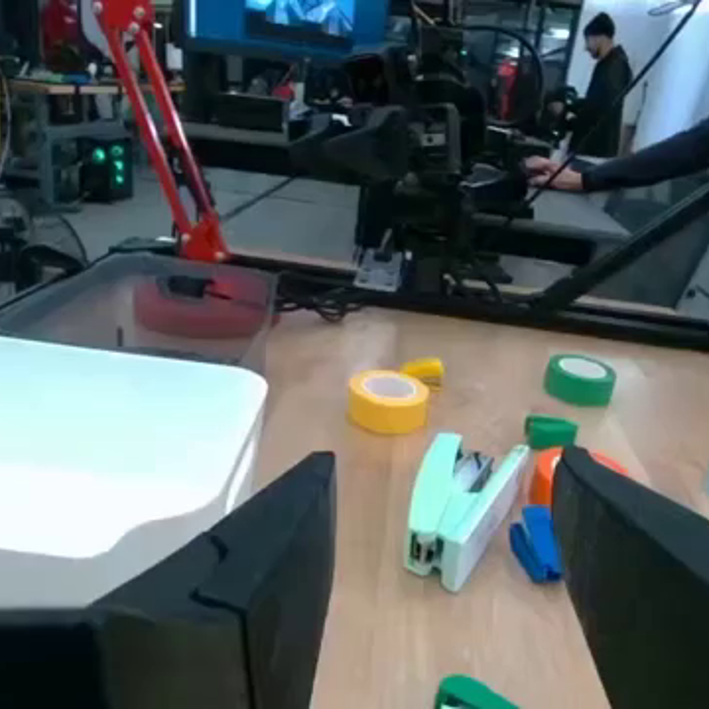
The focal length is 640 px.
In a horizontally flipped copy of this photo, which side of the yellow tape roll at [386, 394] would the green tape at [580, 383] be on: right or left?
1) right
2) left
2
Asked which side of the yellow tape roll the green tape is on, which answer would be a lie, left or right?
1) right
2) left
2
